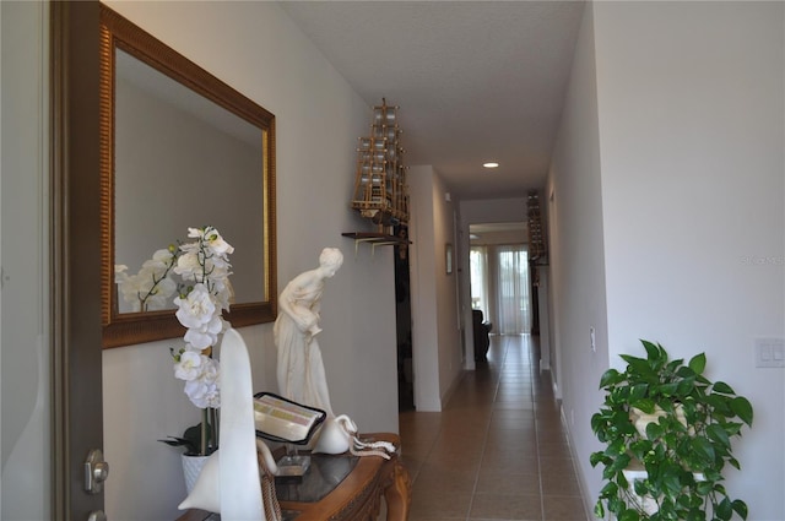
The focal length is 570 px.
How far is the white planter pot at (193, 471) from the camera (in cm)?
148.0
